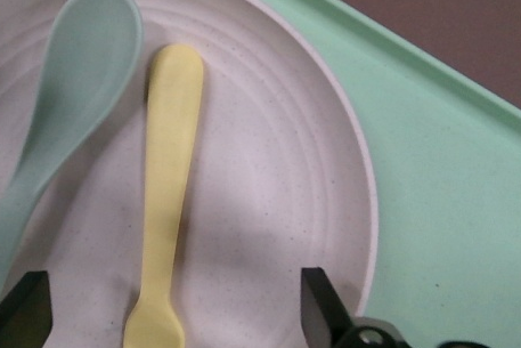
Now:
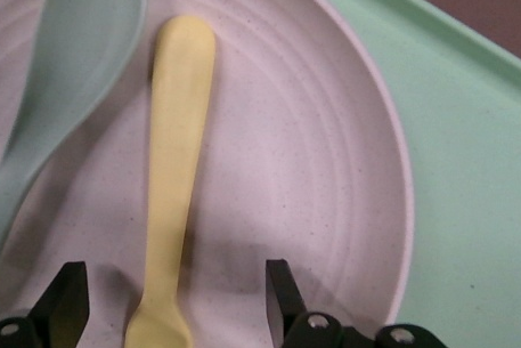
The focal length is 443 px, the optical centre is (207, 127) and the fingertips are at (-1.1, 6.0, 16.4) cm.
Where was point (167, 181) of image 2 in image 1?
[160, 192]
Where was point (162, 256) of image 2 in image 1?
[156, 259]
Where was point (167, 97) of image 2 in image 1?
[160, 117]
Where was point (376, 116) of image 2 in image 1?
[345, 134]
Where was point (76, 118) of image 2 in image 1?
[80, 136]
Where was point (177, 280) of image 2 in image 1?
[170, 281]
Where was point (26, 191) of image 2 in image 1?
[36, 201]
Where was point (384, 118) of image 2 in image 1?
[351, 135]
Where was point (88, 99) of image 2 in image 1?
[90, 120]
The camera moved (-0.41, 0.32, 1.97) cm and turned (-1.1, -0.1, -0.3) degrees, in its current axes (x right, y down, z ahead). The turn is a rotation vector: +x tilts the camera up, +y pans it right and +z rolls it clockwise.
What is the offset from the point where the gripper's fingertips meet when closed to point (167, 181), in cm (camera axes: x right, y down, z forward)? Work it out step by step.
In image 1: (160, 192)
Lens distortion: small
With the camera's turn undone = (160, 192) rotated by (1.1, 0.1, 0.3) degrees = (161, 183)
Disparity in x = 161 - 167 = -6 px, too small to triangulate
Estimated depth ≈ 15.9 cm
Right of the camera = (x - centre x) * depth / focal length = (167 - 207) * 15.9 / 443 = -1.4 cm
Down from the camera = (y - centre y) * depth / focal length = (181 - 127) * 15.9 / 443 = 1.9 cm
From the fingertips = (right, down, depth) - fingertips = (-1.4, 1.9, 15.9) - (-1.1, 6.0, 16.4) = (-0.3, -4.1, -0.5) cm
Between the fingers? no
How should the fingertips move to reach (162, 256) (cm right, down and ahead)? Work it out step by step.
In image 1: (156, 259)
Lens distortion: small
With the camera's turn undone = (156, 259) rotated by (1.1, 0.1, 0.3) degrees = (156, 250)
Disparity in x = 156 - 162 = -6 px, too small to triangulate
Estimated depth ≈ 15.9 cm
Right of the camera = (x - centre x) * depth / focal length = (162 - 207) * 15.9 / 443 = -1.6 cm
Down from the camera = (y - centre y) * depth / focal length = (256 - 127) * 15.9 / 443 = 4.6 cm
From the fingertips = (right, down, depth) - fingertips = (-1.6, 4.6, 15.9) - (-1.1, 6.0, 16.4) = (-0.5, -1.4, -0.5) cm
Between the fingers? maybe
